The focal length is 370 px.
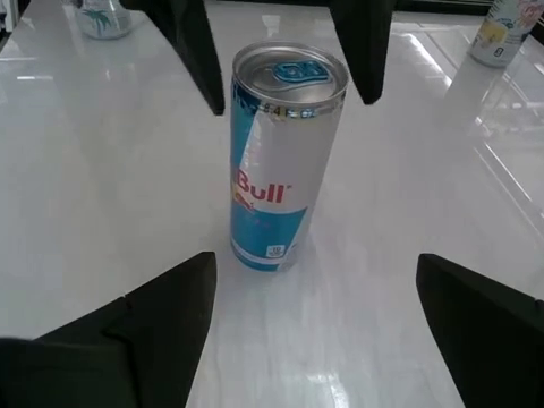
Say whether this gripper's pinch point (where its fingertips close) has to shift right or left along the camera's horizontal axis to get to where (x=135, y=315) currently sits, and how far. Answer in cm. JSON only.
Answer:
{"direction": "left", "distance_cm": 3.9}

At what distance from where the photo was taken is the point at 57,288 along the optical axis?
23.4 cm

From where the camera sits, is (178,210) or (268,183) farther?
(178,210)

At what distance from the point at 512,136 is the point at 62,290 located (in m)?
0.450

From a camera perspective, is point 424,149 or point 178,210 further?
point 424,149

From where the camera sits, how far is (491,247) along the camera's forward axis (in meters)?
0.292

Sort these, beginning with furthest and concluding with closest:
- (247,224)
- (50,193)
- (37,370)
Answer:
(50,193)
(247,224)
(37,370)

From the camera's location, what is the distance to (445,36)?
54.5 cm

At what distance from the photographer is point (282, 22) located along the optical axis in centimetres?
51.3

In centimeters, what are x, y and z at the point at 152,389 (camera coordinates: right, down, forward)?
(-2.2, 3.4, 6.8)

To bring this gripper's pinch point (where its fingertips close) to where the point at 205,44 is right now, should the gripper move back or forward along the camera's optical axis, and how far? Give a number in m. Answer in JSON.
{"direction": "forward", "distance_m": 0.033}

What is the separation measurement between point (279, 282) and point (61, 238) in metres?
0.153

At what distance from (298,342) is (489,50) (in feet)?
1.570

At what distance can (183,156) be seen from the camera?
12.64 inches

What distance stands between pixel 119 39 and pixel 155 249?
299mm

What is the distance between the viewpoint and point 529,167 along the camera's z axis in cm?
36.4

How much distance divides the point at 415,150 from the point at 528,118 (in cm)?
18.0

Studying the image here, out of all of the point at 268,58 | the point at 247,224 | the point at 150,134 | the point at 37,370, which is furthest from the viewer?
the point at 150,134

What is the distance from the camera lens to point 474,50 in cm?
50.3

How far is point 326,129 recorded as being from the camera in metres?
0.163

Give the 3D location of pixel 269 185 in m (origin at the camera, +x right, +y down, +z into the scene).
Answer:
(-0.001, -0.009, 0.181)

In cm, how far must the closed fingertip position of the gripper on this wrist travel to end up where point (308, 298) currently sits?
14.7

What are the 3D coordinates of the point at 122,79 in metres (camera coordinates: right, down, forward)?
(-0.153, -0.128, 0.382)

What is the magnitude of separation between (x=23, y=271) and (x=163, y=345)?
8.57 inches

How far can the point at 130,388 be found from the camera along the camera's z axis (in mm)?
61

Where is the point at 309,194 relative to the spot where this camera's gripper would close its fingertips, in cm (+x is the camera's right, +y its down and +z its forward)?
(0.6, -2.4, 8.7)

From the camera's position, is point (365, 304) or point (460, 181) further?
point (460, 181)
